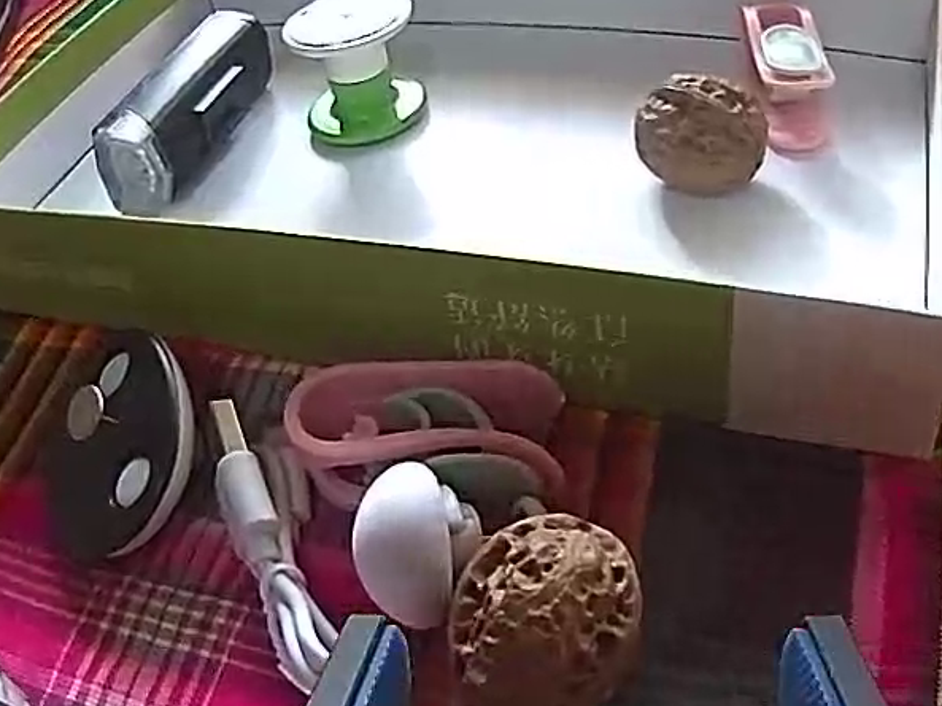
Operator: How wide is the walnut near <702, 129>, for grasping purposes? Answer in cm. A rough figure will do.
Robot: approx. 3 cm
Operator: the green-rimmed box near <809, 301> or the walnut near <702, 129> nearer to camera
Robot: the green-rimmed box
